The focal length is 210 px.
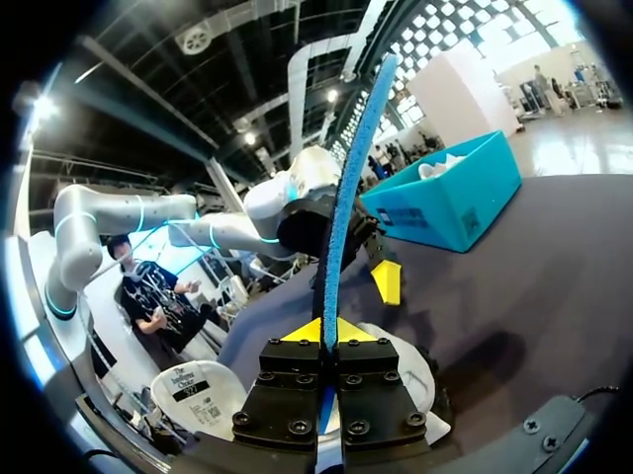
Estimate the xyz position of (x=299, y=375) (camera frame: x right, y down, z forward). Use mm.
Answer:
(-12, 51, 67)

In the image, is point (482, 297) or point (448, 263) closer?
point (482, 297)

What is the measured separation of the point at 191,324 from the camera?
1.116 metres

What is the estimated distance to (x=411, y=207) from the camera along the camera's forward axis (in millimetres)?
393

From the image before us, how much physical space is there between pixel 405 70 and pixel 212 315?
26.019ft

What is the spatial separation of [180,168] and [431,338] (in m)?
7.163

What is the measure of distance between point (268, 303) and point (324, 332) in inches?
26.97

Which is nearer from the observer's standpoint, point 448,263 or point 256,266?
point 448,263

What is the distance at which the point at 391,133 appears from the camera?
6448mm

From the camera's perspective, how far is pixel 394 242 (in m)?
0.546

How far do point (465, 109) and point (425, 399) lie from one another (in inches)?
221.31

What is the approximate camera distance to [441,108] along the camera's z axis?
159.25 inches

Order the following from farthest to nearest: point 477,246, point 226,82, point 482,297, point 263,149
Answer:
1. point 263,149
2. point 226,82
3. point 477,246
4. point 482,297

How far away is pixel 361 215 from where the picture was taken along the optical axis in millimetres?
230

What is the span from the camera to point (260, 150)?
6.772 metres

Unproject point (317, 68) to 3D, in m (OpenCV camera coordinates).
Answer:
(-0.363, -5.080, 4.492)

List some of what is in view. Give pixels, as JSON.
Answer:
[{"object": "insole", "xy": [345, 206]}]

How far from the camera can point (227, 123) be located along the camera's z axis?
15.971 ft
